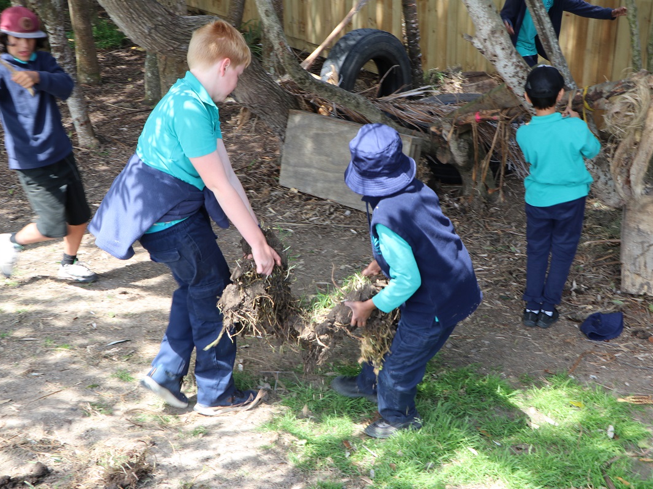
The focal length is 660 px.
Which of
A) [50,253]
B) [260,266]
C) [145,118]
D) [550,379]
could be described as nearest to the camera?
[260,266]

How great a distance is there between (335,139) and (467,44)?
9.73 ft

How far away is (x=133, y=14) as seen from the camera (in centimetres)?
503

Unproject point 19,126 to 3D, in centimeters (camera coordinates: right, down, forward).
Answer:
(-193, -74, 414)

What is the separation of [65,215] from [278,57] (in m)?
2.34

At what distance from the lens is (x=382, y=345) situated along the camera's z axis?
314 centimetres

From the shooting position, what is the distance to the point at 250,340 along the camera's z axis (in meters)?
4.10

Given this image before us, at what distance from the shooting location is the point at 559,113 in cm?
393

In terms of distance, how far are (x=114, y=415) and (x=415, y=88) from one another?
5054mm

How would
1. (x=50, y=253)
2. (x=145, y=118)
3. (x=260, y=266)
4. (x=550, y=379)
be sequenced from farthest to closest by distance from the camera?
(x=145, y=118), (x=50, y=253), (x=550, y=379), (x=260, y=266)

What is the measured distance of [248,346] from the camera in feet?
13.2

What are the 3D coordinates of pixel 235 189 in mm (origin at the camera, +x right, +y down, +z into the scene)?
(-424, -257, 3066)

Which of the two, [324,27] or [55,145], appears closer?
[55,145]

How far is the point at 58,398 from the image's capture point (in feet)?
11.4

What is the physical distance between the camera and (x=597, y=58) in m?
6.48

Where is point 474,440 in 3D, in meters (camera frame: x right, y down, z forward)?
(0.72, 0.96, 3.22)

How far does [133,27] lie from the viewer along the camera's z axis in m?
5.09

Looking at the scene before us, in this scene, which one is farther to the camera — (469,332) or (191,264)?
(469,332)

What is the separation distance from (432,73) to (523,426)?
4770 millimetres

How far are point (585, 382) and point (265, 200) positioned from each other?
334cm

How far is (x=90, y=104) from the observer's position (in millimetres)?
8557

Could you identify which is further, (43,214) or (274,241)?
(43,214)

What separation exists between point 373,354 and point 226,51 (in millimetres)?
1553
